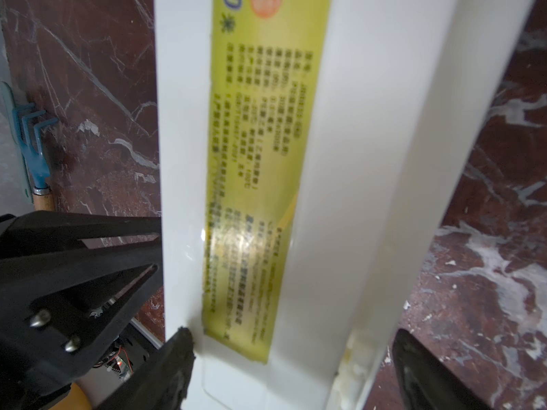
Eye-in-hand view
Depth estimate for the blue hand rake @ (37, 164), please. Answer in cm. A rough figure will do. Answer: 33
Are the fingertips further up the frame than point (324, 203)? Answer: no
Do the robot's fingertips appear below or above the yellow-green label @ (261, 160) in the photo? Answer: below
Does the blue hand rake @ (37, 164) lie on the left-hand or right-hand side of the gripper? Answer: left
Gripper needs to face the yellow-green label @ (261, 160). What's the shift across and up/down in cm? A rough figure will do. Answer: left: 1, up: 7
